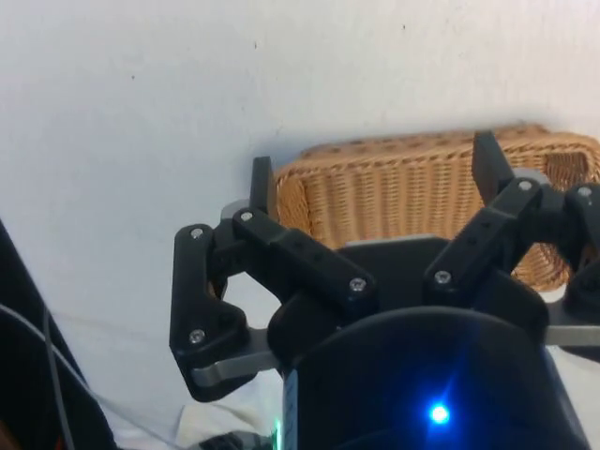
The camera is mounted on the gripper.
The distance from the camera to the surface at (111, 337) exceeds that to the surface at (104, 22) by 27.1 cm.
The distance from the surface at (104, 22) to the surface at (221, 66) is 10.1 cm.
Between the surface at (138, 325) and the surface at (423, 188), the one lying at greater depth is the surface at (138, 325).
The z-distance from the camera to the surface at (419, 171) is 55.8 cm.
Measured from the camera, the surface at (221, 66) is 50.2 cm away.
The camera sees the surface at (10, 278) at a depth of 69.5 cm.
